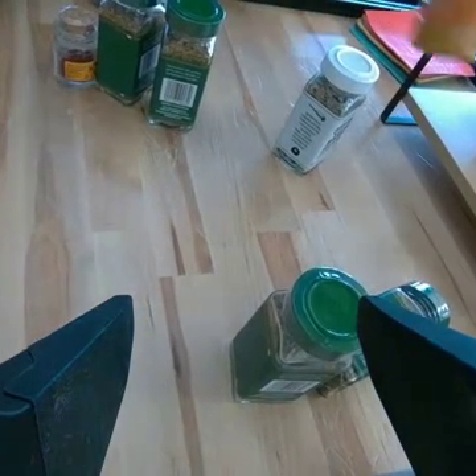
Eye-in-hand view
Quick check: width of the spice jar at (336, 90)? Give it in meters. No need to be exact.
I'd put it at 0.05 m.
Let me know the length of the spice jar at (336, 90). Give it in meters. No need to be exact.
Maybe 0.11 m.
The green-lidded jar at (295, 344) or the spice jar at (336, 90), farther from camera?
Looks like the spice jar.
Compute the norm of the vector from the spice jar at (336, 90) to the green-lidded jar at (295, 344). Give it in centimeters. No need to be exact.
My estimate is 22 cm.
